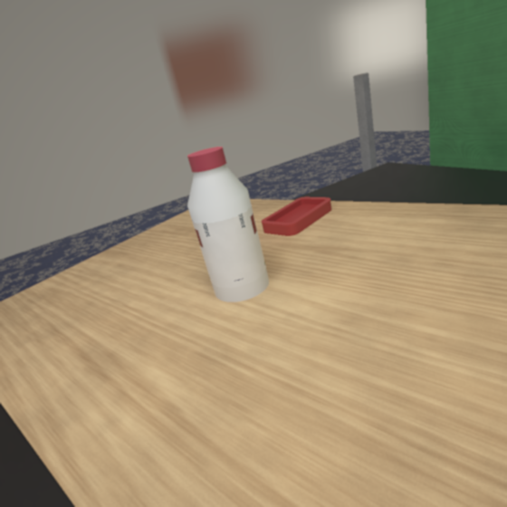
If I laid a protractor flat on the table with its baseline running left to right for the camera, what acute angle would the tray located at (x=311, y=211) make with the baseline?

Around 48 degrees.

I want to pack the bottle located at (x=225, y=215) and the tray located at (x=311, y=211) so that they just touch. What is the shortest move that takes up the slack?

Around 8.8 centimetres.

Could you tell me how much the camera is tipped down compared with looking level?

Around 24 degrees.

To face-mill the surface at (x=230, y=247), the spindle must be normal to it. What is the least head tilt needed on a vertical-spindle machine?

Around 90 degrees.

